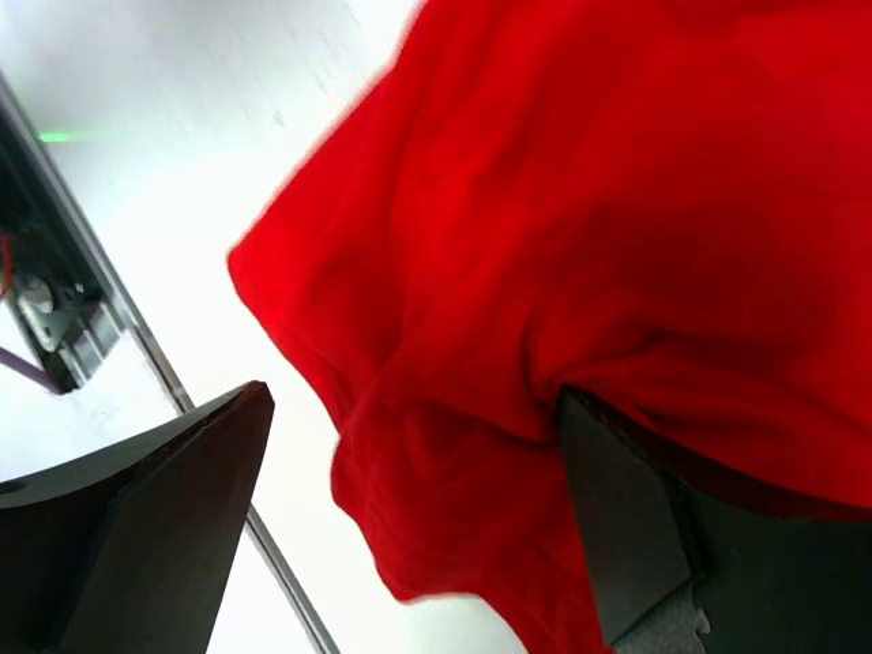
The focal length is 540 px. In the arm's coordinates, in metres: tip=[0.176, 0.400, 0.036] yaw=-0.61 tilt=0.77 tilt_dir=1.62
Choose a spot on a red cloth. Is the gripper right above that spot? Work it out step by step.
Red cloth: pixel (601, 196)
Going straight down, the gripper lands at: (413, 394)
Offset right in the image: about 0.043 m
Offset up in the image: about 0.055 m
Image right, in the arm's axes = (cos(yaw), sin(yaw)) = (cos(-0.61), sin(-0.61)) = (0.820, -0.573)
Image up, in the arm's axes = (-sin(yaw), cos(yaw)) = (0.573, 0.820)
Move = offset right * image right + offset up * image up = 0.043 * (0.820, -0.573) + 0.055 * (0.573, 0.820) = (0.067, 0.020) m
New position = tip + move = (0.176, 0.400) + (0.067, 0.020) = (0.243, 0.420) m
Length of the move = sqrt(0.067^2 + 0.020^2) = 0.070 m
Lined up (within 0.02 m)? 0.070 >= 0.02, so no
